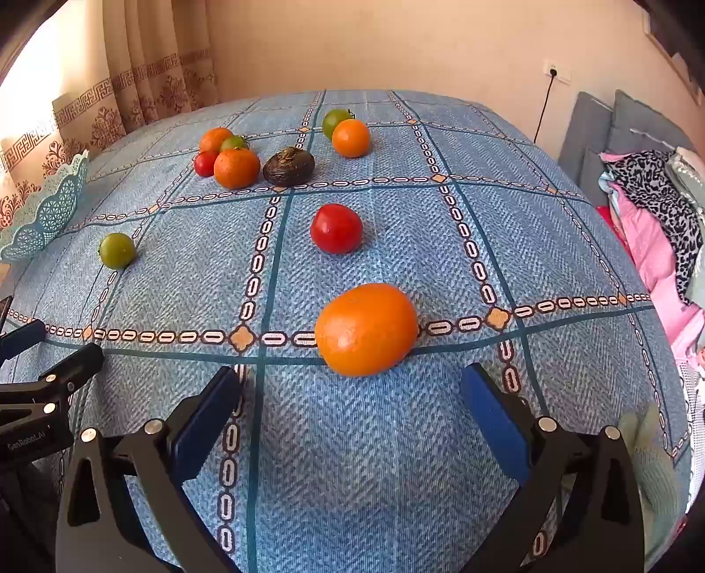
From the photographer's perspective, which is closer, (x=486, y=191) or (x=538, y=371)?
(x=538, y=371)

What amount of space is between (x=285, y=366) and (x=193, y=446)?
0.187 ft

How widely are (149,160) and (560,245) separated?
1.491 feet

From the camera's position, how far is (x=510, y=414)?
6.7cm

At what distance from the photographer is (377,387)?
108 mm

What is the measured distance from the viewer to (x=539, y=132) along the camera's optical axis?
0.929 m

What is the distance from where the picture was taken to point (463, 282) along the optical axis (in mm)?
137

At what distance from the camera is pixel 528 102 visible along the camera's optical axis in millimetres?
826

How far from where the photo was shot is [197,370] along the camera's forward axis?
4.38 inches

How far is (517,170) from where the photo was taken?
217 millimetres

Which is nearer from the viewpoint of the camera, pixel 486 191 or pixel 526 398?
pixel 526 398

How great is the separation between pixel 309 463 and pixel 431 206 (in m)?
0.168

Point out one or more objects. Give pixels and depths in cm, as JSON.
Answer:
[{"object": "blue checked tablecloth", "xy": [353, 463], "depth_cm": 9.0}, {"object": "orange", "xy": [366, 330], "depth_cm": 9.5}]

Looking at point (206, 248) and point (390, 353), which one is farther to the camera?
point (206, 248)

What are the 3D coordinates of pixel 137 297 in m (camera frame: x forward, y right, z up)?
(0.136, -0.137, -0.004)

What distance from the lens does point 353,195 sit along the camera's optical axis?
0.188 m

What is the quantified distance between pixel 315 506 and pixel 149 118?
2.972 ft

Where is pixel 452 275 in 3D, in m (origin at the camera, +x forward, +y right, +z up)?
(0.141, 0.056, 0.008)
